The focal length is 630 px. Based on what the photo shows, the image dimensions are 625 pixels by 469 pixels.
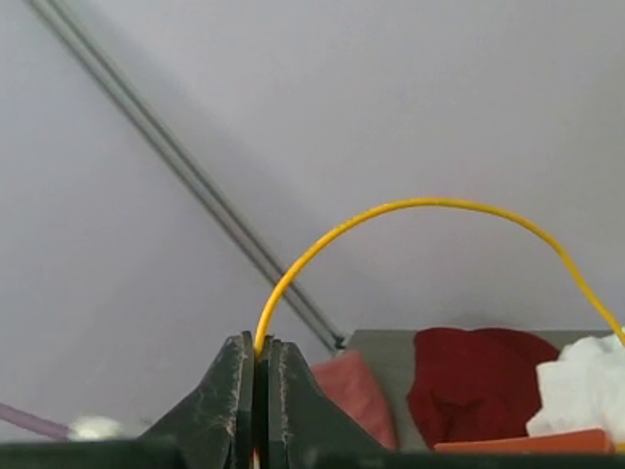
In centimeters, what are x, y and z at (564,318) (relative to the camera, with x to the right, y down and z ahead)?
(31.5, 10.7, 79.7)

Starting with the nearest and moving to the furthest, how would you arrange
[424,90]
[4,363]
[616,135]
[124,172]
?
[616,135] < [424,90] < [4,363] < [124,172]

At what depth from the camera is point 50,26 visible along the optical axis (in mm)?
829

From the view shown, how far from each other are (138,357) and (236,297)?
19.1 cm

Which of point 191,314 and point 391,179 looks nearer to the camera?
point 391,179

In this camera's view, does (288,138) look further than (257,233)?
No

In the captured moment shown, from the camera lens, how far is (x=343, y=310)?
1.047 m

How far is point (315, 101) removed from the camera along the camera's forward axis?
73.9cm

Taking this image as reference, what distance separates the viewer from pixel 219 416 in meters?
0.091

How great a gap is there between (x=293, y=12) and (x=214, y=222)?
400mm

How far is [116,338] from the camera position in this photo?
0.848 meters

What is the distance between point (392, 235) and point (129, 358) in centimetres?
40.1

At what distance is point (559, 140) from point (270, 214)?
44.3 cm

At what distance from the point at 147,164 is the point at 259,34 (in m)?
0.297

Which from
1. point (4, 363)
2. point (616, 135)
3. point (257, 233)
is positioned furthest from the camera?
point (257, 233)

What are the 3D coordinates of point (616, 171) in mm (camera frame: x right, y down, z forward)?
(287, -59, 615)

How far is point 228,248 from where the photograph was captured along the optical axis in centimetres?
99.2

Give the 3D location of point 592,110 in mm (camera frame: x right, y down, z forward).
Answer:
(249, -110, 583)

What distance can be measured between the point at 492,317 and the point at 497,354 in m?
0.083

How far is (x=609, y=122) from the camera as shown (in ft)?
1.913

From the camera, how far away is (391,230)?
0.838m

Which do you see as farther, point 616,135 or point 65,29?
point 65,29

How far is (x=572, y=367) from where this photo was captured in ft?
2.277
